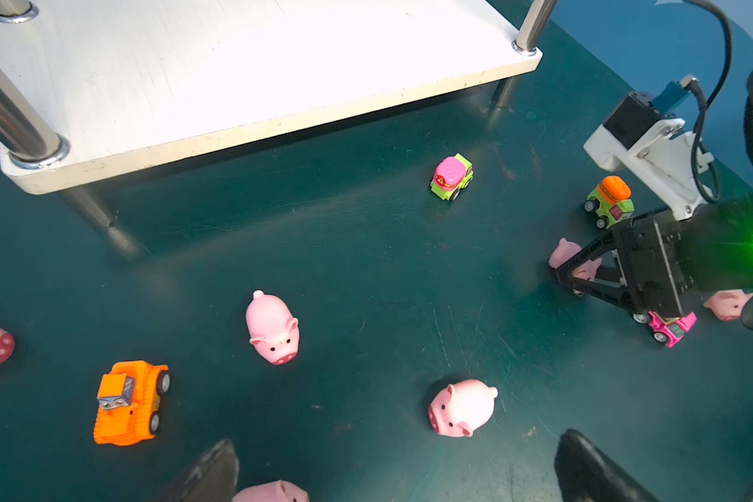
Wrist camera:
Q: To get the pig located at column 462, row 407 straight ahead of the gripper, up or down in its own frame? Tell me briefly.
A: Move down.
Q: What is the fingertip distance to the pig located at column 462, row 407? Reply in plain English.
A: Straight-line range from the fingertips to the pig located at column 462, row 407: 13.9 centimeters.
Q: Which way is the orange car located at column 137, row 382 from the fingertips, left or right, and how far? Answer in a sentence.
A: Lining my fingers up with the orange car located at column 137, row 382 takes a sideways move of 15.3 centimeters to the left.
